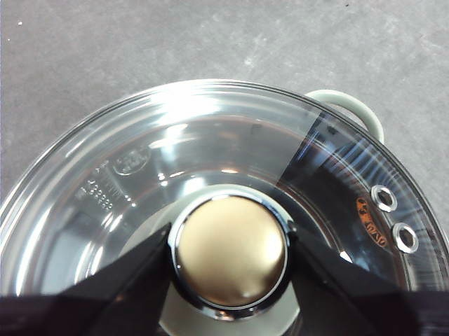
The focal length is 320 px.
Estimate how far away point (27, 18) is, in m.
0.413
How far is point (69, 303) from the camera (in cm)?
6.3
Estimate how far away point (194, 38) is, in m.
0.414
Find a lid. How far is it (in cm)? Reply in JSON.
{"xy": [92, 197], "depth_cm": 20.3}
